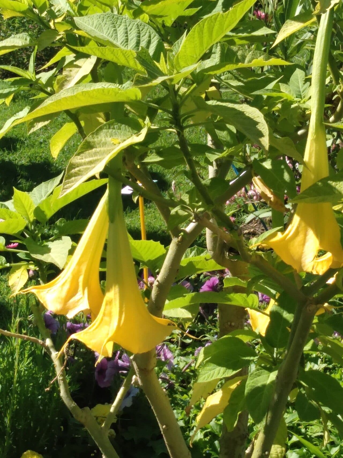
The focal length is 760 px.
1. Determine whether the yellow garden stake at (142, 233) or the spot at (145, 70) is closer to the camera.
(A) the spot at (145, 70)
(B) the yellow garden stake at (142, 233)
A
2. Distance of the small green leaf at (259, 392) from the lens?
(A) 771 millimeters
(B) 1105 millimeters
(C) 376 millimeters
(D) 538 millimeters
B
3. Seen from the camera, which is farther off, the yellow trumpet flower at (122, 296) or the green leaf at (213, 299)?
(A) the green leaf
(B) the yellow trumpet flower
A
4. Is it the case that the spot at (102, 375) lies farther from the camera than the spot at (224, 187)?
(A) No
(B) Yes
B
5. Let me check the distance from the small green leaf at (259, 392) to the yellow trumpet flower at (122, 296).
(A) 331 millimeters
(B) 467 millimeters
A
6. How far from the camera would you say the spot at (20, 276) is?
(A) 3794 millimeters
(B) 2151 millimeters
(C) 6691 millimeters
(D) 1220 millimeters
D
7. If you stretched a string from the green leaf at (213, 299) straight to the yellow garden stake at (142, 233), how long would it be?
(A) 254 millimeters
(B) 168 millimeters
A
